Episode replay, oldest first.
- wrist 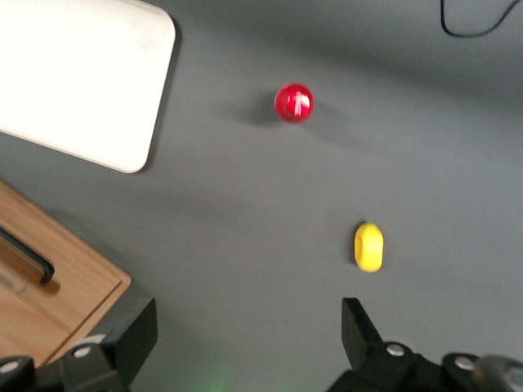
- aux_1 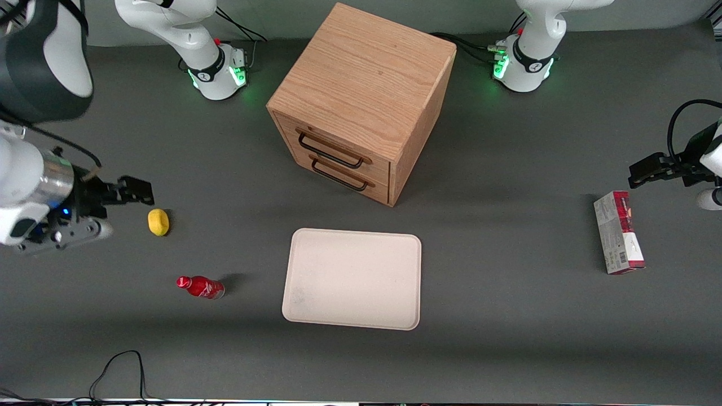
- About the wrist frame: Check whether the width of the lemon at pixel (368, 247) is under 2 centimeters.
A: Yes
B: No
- B: No
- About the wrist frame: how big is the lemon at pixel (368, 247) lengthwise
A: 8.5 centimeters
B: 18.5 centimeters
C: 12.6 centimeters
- A: 8.5 centimeters
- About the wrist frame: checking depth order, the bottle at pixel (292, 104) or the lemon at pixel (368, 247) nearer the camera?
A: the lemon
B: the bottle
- B: the bottle
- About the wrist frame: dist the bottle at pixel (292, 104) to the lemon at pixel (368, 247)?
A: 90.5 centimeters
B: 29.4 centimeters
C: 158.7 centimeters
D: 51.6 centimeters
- B: 29.4 centimeters
